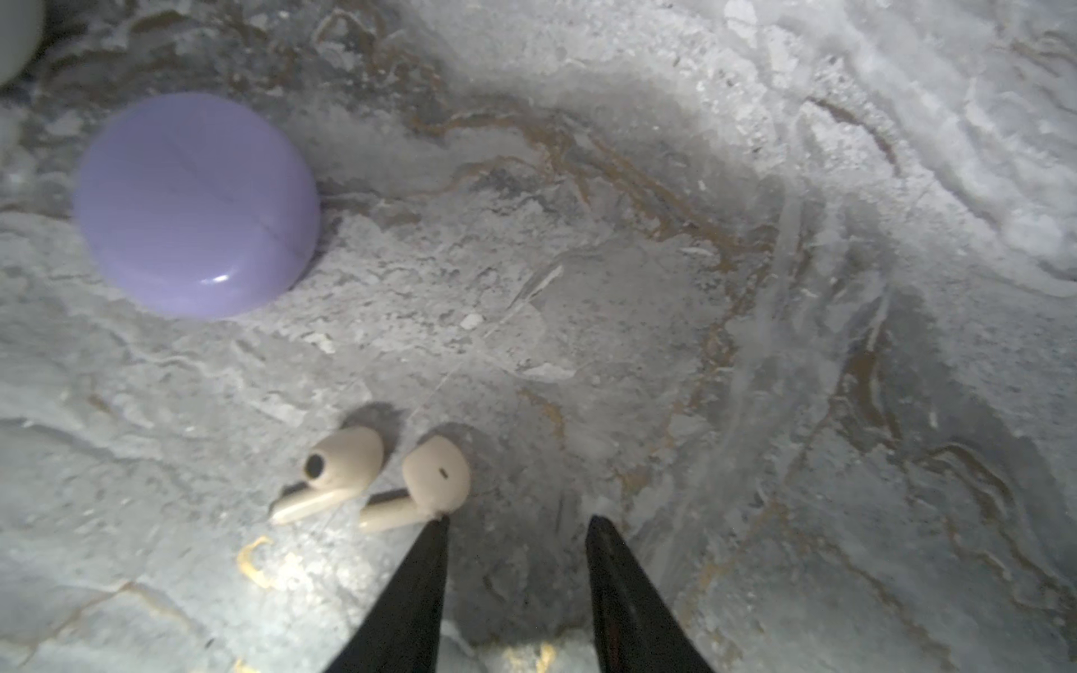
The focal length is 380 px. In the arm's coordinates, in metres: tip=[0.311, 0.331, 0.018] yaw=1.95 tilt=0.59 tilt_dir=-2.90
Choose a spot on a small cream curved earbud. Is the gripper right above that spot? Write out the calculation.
Small cream curved earbud: pixel (435, 466)
Where the gripper would land: (511, 526)
Error right in the picture: about -0.021 m
Error up in the picture: about 0.016 m
Picture right, in the arm's axes = (cos(yaw), sin(yaw)) = (cos(1.95), sin(1.95)) = (-0.370, 0.929)
Picture up, in the arm's axes = (-sin(yaw), cos(yaw)) = (-0.929, -0.370)
Move = error right * picture right + error up * picture up = -0.021 * (-0.370, 0.929) + 0.016 * (-0.929, -0.370) = (-0.007, -0.025) m
Target = tip + move = (0.311, 0.331) + (-0.007, -0.025) = (0.304, 0.306) m
Length of the move = sqrt((-0.007)^2 + (-0.025)^2) = 0.026 m
Lined up (within 0.02 m)? 0.026 >= 0.02, so no
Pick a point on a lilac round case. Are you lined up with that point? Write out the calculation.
Lilac round case: pixel (196, 192)
Where the gripper would land: (511, 526)
Error right in the picture: about -0.073 m
Error up in the picture: about 0.077 m
Picture right, in the arm's axes = (cos(yaw), sin(yaw)) = (cos(1.95), sin(1.95)) = (-0.370, 0.929)
Picture up, in the arm's axes = (-sin(yaw), cos(yaw)) = (-0.929, -0.370)
Move = error right * picture right + error up * picture up = -0.073 * (-0.370, 0.929) + 0.077 * (-0.929, -0.370) = (-0.045, -0.096) m
Target = tip + move = (0.311, 0.331) + (-0.045, -0.096) = (0.266, 0.235) m
Length of the move = sqrt((-0.045)^2 + (-0.096)^2) = 0.106 m
Lined up (within 0.02 m)? 0.106 >= 0.02, so no
